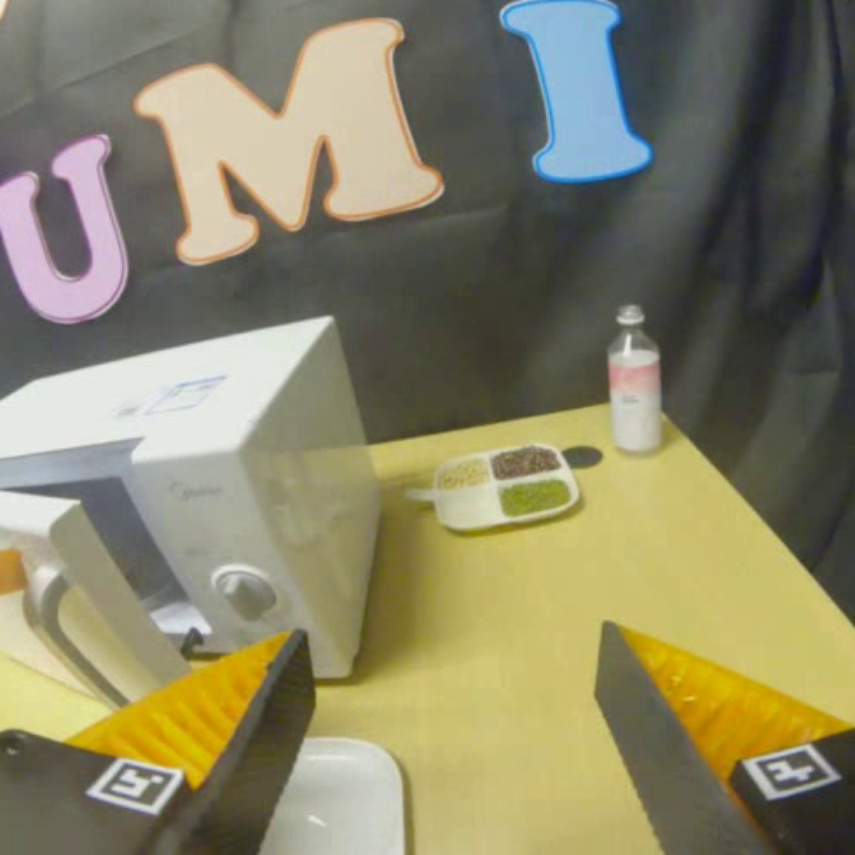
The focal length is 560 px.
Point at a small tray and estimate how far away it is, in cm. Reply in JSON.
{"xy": [499, 489], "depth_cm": 63.2}
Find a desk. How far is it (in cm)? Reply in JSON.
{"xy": [531, 587], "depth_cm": 48.1}
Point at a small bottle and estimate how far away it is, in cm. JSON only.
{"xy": [634, 381], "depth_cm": 60.2}
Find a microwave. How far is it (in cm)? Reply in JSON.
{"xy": [199, 463], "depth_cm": 30.7}
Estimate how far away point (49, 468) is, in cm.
34.2
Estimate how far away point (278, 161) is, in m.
0.630
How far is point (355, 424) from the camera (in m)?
0.579
